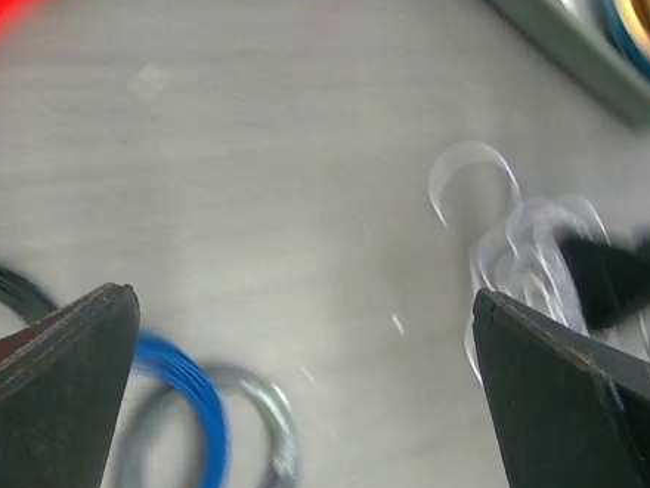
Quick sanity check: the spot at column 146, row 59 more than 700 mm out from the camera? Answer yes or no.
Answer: No
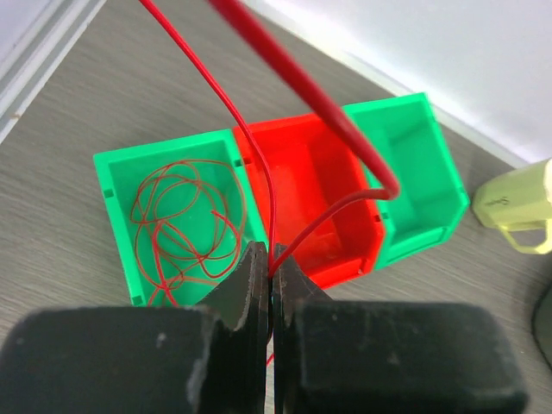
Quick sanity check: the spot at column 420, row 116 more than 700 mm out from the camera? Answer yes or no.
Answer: No
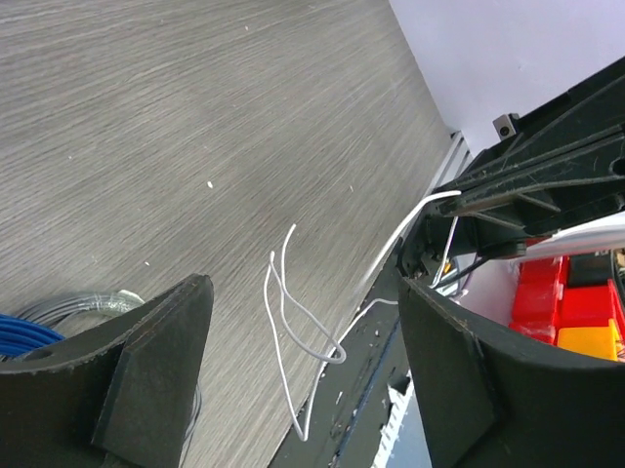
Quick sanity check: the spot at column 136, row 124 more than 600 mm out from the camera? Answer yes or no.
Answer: No
